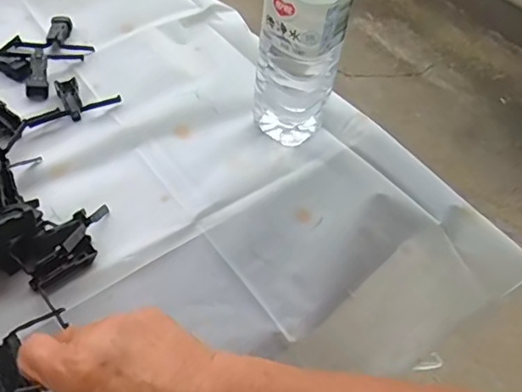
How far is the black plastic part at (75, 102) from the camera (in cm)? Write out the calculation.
Opposite edges: (33, 116), (119, 104)
Physical span ≈ 8.0 cm
Span in pixels = sqrt((119 - 33)^2 + (116 - 104)^2) = 87 px
Focal length ≈ 540 px
Distance = focal length * physical span / span in pixels = 540 * 8.0 / 87 = 49.7 cm
